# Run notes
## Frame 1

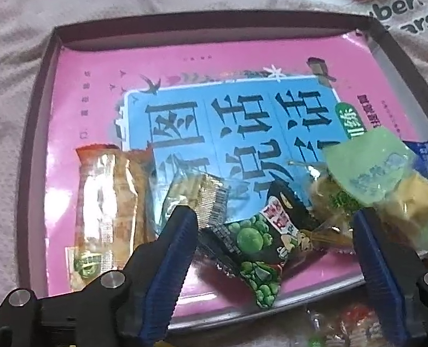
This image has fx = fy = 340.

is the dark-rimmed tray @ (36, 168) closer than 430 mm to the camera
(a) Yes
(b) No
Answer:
(a)
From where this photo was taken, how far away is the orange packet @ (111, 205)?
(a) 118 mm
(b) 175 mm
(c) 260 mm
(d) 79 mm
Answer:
(b)
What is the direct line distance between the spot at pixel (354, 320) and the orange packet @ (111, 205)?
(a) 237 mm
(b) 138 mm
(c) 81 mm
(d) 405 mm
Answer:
(b)
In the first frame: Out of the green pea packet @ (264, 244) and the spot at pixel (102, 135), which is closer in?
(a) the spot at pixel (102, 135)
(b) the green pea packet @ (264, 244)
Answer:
(b)
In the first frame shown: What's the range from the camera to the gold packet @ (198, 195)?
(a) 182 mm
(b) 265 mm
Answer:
(a)
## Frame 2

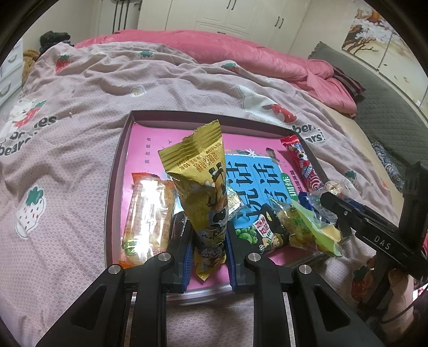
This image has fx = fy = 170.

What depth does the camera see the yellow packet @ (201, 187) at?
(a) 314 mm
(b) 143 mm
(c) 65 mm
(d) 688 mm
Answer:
(c)
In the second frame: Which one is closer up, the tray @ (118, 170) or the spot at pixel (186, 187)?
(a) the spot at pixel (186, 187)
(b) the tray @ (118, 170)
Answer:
(a)
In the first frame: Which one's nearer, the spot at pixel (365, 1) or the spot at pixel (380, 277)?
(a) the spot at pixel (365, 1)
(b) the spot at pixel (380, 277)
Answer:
(b)
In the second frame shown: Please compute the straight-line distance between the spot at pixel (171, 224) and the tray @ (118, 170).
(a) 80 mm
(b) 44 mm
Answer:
(a)
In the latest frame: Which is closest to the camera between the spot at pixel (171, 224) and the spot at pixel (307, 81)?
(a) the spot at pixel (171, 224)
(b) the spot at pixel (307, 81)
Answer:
(a)
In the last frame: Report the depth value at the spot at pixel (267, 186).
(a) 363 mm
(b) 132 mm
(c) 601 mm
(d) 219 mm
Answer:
(d)
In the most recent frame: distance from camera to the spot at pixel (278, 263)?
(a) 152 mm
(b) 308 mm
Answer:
(a)
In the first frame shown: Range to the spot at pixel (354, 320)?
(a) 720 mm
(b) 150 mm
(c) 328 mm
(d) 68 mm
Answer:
(b)
